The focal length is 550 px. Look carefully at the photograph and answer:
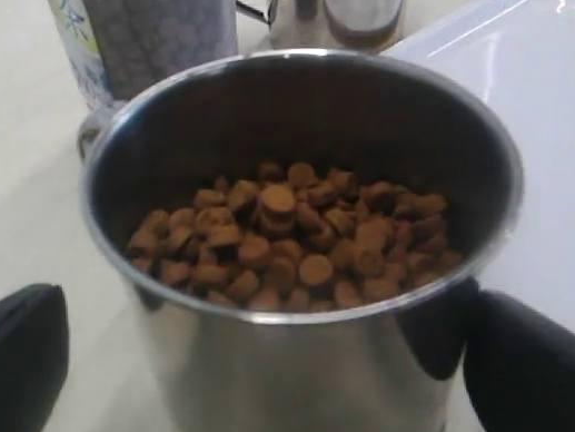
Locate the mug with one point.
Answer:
(296, 386)

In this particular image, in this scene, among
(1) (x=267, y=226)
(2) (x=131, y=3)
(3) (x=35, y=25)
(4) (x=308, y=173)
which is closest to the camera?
(1) (x=267, y=226)

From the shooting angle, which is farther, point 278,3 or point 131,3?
point 278,3

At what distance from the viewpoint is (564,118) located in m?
0.24

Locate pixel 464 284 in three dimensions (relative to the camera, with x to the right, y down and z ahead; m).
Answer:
(0.029, 0.011, 0.091)

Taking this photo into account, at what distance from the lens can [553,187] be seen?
0.701 ft

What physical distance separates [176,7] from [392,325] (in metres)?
0.15

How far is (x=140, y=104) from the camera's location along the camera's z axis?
13.0 cm

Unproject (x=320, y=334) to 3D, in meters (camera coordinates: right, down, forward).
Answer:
(0.005, 0.018, 0.086)

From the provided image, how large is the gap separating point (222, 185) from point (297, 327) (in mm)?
76

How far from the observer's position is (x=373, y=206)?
0.15 meters

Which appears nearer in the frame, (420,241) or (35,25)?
(420,241)

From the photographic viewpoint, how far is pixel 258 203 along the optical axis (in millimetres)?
129

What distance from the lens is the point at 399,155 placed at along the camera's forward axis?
5.81 inches

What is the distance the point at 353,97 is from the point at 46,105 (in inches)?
7.82

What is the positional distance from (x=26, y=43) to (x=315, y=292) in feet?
0.97

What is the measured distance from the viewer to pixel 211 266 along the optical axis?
0.392 ft

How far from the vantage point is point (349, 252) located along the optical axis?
12.6cm
